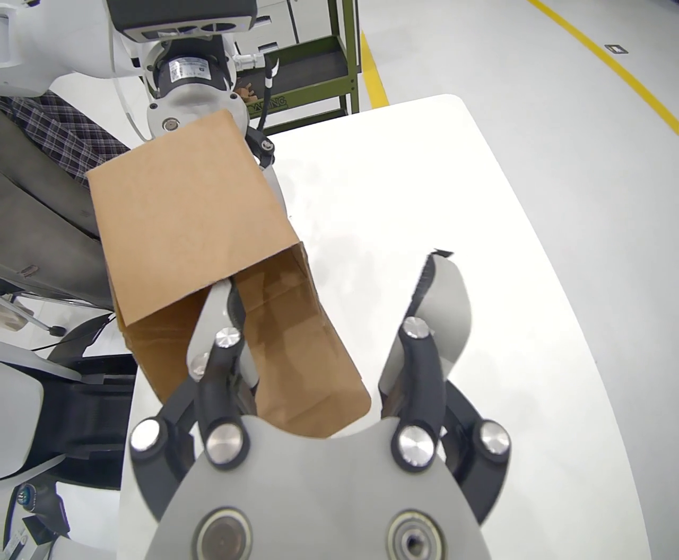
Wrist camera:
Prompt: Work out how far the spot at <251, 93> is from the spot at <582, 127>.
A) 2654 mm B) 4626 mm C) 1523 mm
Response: C

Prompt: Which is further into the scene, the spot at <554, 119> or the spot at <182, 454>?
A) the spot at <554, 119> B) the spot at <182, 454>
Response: A

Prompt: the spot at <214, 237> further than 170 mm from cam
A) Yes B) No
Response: B

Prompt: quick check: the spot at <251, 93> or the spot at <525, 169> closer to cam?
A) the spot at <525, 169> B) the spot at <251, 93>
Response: B

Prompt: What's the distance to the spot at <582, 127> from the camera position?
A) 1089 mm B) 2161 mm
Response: A

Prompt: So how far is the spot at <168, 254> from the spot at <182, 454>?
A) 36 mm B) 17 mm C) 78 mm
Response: C

